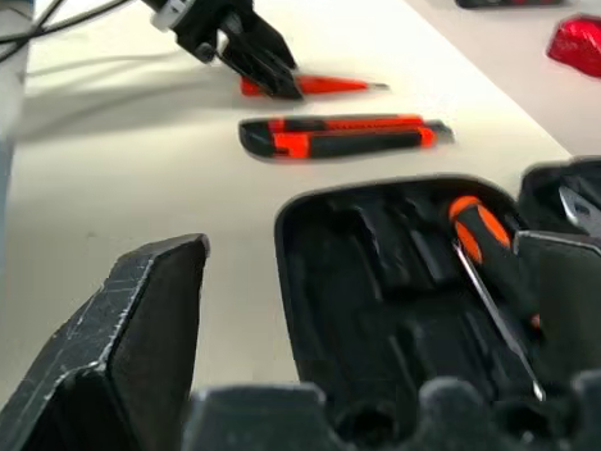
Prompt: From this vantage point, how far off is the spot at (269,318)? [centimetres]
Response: Maybe 24.5 cm.

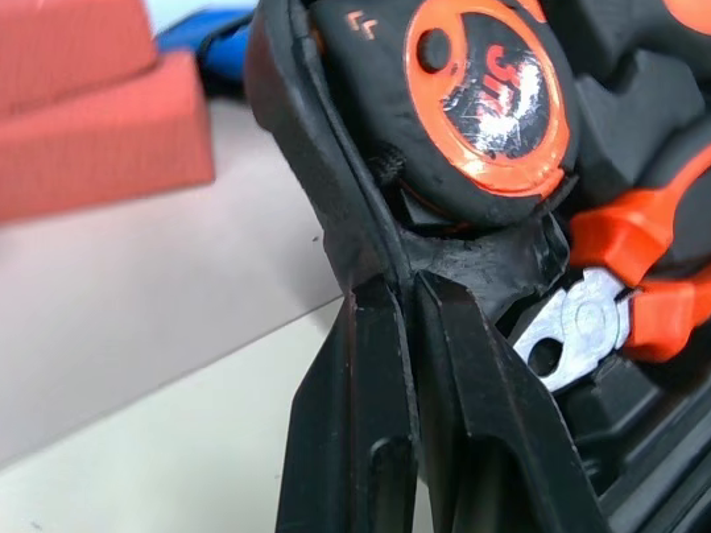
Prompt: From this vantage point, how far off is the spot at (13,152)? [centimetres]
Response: Maybe 24.4 cm.

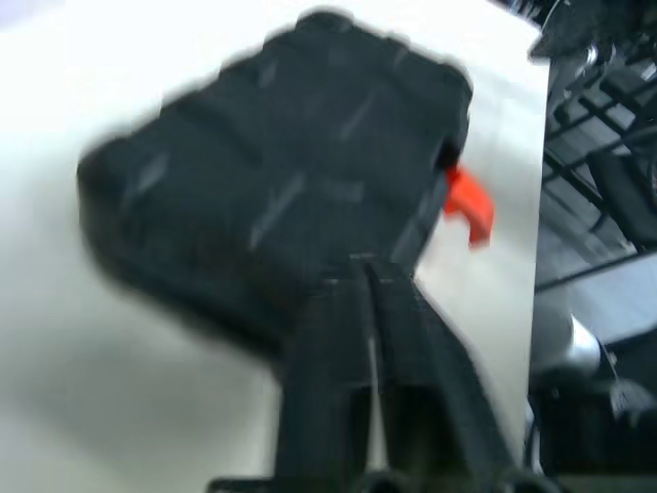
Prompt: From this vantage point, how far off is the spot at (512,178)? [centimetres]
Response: Maybe 33.7 cm.

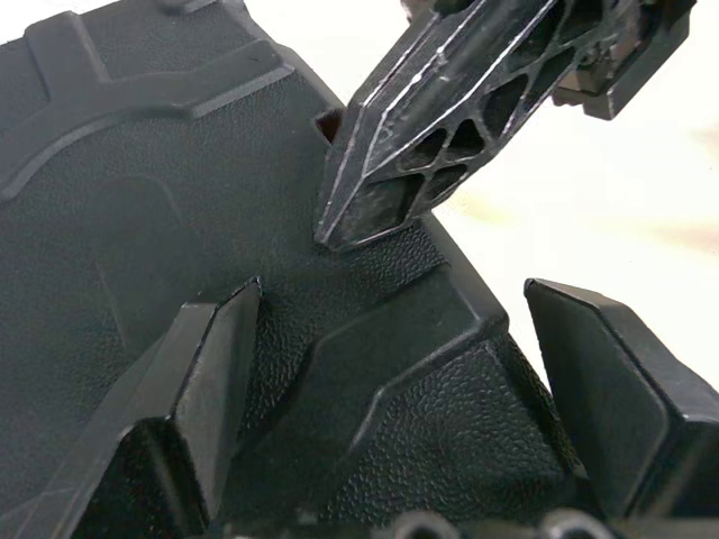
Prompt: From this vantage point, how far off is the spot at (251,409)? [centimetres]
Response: Maybe 9.3 cm.

